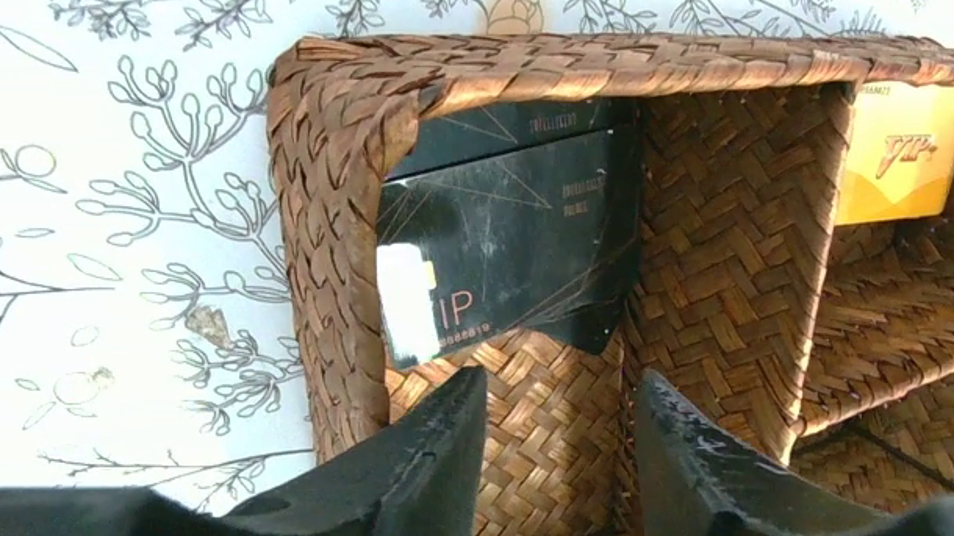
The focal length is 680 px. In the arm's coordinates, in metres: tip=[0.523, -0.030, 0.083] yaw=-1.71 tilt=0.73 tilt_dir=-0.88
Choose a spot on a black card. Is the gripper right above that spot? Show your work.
Black card: pixel (505, 227)
Going straight down, the gripper lands at: (473, 315)
Error right in the picture: about 0.011 m
Error up in the picture: about 0.023 m
Picture right, in the arm's axes = (cos(yaw), sin(yaw)) = (cos(-1.71), sin(-1.71)) = (-0.139, -0.990)
Picture up, in the arm's axes = (-sin(yaw), cos(yaw)) = (0.990, -0.139)
Move = error right * picture right + error up * picture up = 0.011 * (-0.139, -0.990) + 0.023 * (0.990, -0.139) = (0.021, -0.014) m
New position = tip + move = (0.523, -0.030) + (0.021, -0.014) = (0.544, -0.044) m
Distance to move = sqrt(0.021^2 + (-0.014)^2) = 0.025 m
Lined up (within 0.02 m)? 0.025 >= 0.02, so no
